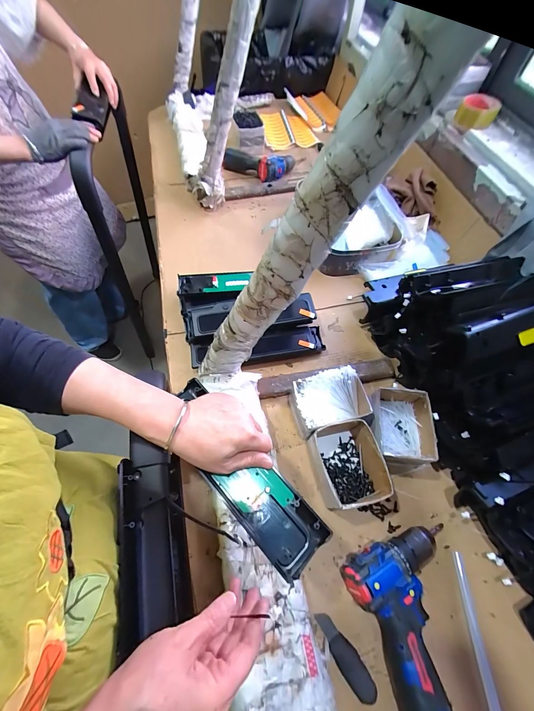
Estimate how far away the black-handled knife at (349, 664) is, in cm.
38.4
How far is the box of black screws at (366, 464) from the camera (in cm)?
47.1
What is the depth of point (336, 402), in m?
0.467
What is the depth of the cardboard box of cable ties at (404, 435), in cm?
49.9
